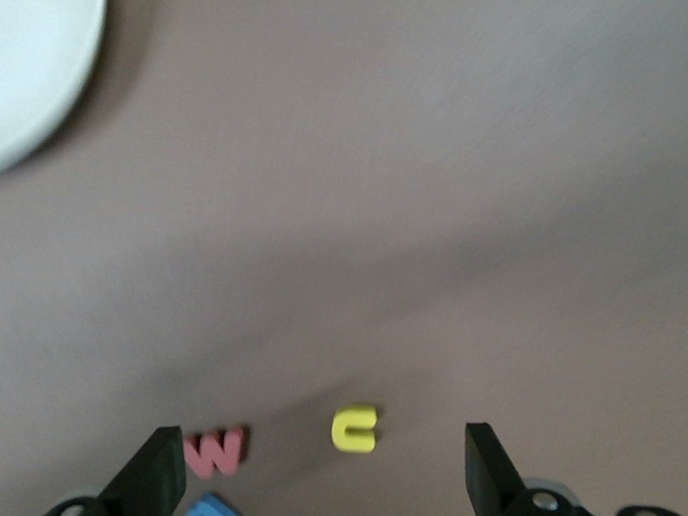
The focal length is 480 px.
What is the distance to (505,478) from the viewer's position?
114mm

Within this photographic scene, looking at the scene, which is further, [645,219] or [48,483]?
[48,483]

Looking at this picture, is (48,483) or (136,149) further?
(48,483)

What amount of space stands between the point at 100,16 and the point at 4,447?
246 mm

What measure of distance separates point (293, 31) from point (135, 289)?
16.0cm

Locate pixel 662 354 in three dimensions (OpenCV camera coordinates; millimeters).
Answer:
(177, 54, 257)

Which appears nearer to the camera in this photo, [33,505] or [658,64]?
[658,64]

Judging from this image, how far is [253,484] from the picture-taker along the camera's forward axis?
281 millimetres

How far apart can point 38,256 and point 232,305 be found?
109 mm

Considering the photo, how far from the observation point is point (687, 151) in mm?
240

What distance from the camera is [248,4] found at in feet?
0.78

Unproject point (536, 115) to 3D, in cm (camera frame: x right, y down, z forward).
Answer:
(9.9, -7.3, 24.0)

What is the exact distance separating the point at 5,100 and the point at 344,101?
6.67 inches

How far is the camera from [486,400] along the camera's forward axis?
0.874ft

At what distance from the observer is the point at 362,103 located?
243 mm

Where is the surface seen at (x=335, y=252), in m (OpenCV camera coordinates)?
(-0.004, -0.003, 0.256)

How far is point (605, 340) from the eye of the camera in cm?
25.8

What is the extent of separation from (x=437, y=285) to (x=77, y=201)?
7.80 inches

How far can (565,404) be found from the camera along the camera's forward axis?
26.5cm

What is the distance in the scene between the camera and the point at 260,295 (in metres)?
0.26

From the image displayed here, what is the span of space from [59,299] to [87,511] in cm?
19.4
